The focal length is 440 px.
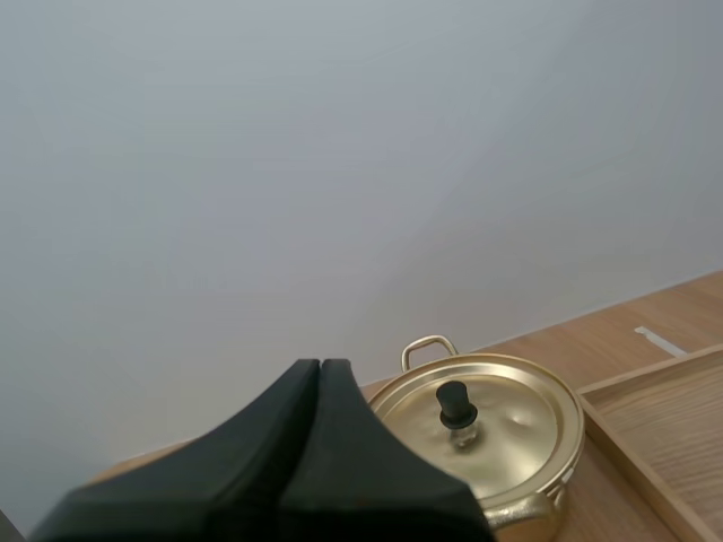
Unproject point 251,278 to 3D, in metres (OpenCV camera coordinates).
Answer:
(-0.128, 0.009, 0.477)

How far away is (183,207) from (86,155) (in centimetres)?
9.8

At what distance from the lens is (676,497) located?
27.3 cm

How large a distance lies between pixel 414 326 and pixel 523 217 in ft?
0.576

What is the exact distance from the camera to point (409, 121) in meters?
0.445

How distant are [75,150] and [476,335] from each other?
466 mm

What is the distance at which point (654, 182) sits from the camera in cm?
49.5

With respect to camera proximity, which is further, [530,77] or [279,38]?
[530,77]

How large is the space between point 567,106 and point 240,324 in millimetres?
425

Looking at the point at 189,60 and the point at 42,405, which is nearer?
the point at 189,60

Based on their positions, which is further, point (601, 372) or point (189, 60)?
point (601, 372)

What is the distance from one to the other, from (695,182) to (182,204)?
1.865 feet

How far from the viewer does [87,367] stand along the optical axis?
0.487 metres

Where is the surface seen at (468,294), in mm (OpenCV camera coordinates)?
(114, 28, 511)

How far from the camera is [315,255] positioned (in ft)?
1.566

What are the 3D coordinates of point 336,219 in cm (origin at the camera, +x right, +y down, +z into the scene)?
(-3.6, -5.3, 46.8)

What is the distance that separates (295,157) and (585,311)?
388mm

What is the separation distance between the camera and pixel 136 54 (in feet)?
1.294

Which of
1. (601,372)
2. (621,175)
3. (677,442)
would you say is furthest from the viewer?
(621,175)

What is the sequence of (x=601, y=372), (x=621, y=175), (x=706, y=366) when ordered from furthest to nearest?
1. (x=621, y=175)
2. (x=601, y=372)
3. (x=706, y=366)

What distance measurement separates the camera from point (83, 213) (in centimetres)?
43.4

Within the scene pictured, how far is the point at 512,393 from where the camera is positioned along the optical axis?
0.337m

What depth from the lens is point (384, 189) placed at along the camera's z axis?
1.521ft
